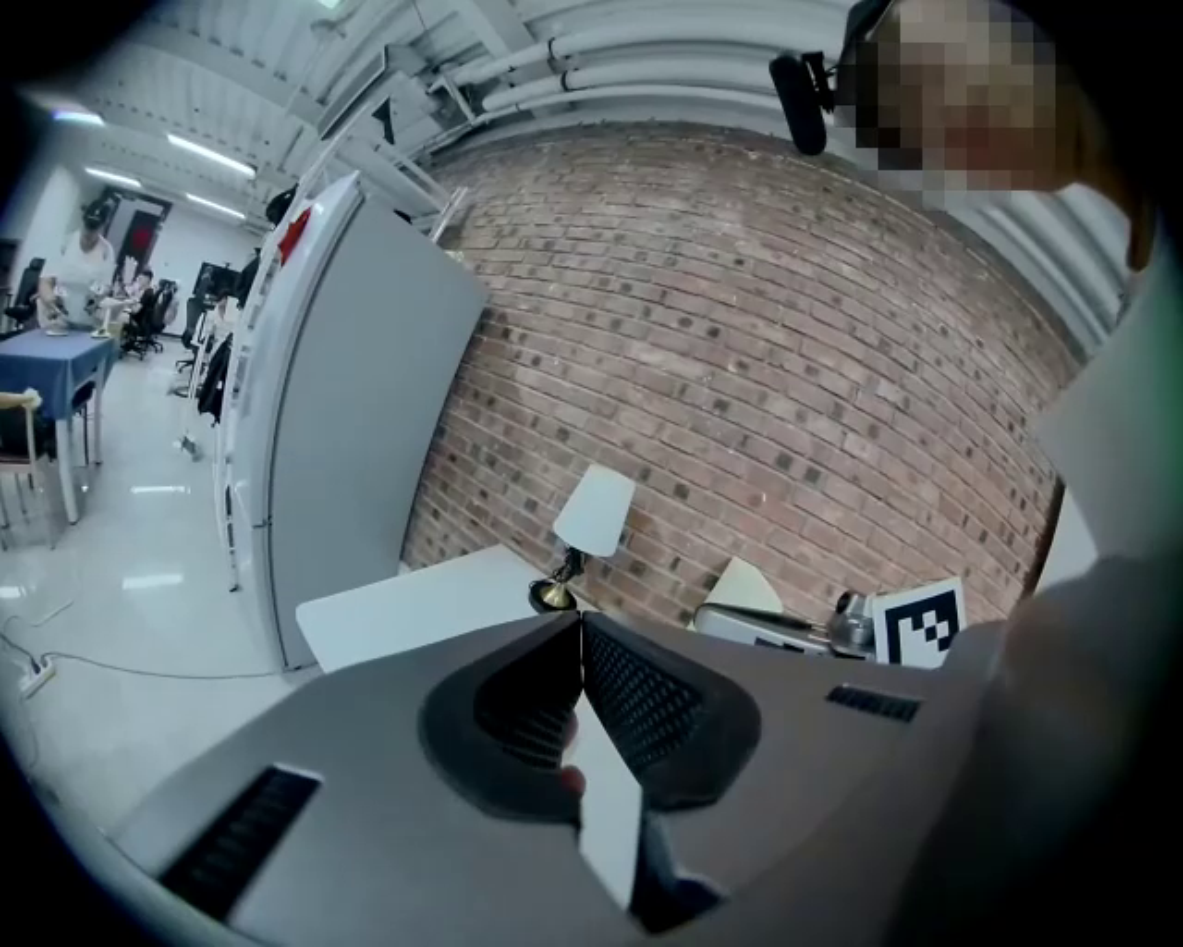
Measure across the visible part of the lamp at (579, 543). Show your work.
Actual size ≈ 12.5 cm
Edge pixels: (555, 531), (604, 556)
Size in the image = √((604 - 555)² + (556 - 531)²) = 55 px
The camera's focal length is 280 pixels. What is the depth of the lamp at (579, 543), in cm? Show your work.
Depth = focal length × actual size / size in the image = 280 × 12.5 / 55 = 63.6 cm
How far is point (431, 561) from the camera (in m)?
1.009
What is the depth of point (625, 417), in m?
0.744
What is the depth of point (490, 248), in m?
0.920
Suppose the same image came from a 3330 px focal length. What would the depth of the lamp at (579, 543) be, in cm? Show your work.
Depth = focal length × actual size / size in the image = 3330 × 12.5 / 55 = 756.8 cm
